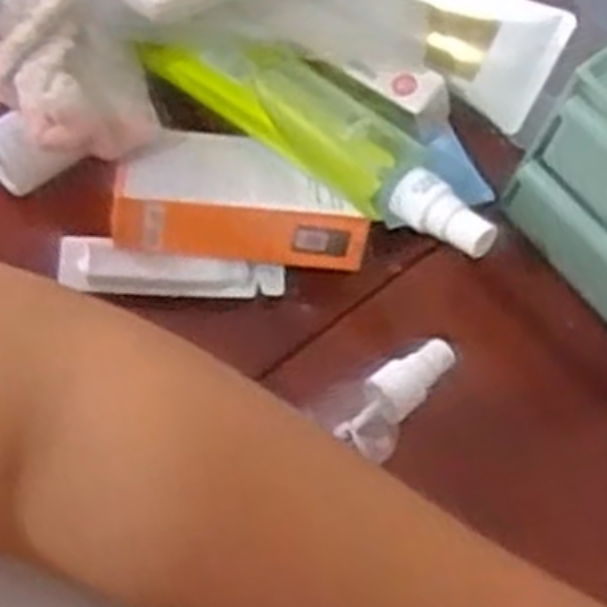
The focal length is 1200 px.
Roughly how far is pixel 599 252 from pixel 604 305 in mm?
25

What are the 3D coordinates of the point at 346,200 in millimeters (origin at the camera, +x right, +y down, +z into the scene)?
(18, -45, 524)

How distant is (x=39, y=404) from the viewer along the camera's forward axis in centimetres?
35.2

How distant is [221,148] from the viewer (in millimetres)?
541

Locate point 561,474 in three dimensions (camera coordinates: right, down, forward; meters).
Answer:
(0.123, 0.082, 0.592)

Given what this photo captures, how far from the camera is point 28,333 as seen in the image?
1.158 feet

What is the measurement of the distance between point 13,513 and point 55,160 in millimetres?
217

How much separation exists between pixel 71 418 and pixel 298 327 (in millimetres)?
212

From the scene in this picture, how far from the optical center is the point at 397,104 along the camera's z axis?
539 millimetres

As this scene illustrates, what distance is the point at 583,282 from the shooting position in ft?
1.820

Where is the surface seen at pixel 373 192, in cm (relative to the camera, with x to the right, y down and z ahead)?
(3.0, -4.8, 52.0)

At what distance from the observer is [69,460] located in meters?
0.357

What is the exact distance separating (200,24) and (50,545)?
264 millimetres

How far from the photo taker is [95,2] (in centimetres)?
54.0

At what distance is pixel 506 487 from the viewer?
1.942 feet

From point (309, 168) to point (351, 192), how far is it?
0.97 inches

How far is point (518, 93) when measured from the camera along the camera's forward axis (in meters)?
0.554
